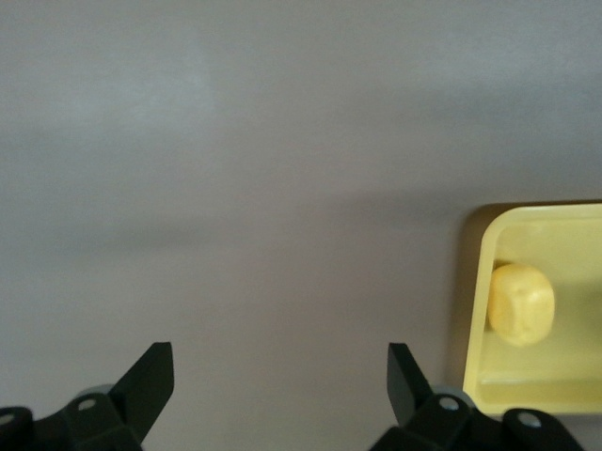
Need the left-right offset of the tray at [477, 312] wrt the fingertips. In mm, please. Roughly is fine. Approximately 201 millimetres right.
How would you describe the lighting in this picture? Dim and soft, slightly uneven
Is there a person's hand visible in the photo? No, none is visible.
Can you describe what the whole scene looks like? The camera looks down on a plain, smooth grey surface that is mostly empty. At the right edge is part of a yellow tray with a rounded yellow object inside it. Two black gripper fingers reach in from the bottom of the view.
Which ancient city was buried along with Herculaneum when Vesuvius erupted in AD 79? Pompeii
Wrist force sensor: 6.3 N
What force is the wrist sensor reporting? 6.3 N
